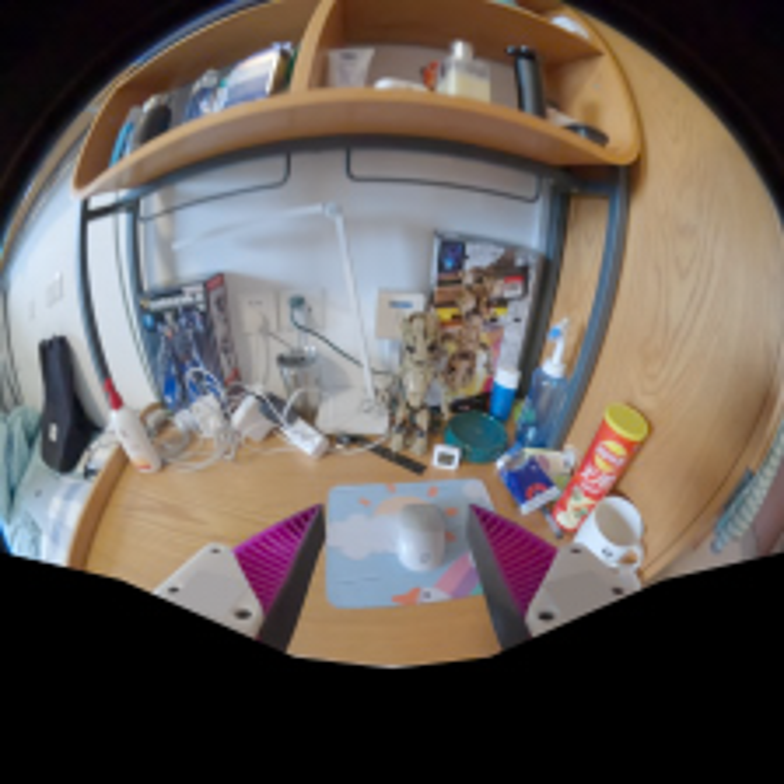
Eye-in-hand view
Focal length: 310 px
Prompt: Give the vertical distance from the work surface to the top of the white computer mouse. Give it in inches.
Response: 1.8in

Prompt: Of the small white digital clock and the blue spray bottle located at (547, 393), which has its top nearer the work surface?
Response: The small white digital clock

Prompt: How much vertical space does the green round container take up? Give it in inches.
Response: 1.4in

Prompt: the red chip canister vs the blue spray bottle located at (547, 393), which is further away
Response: The blue spray bottle

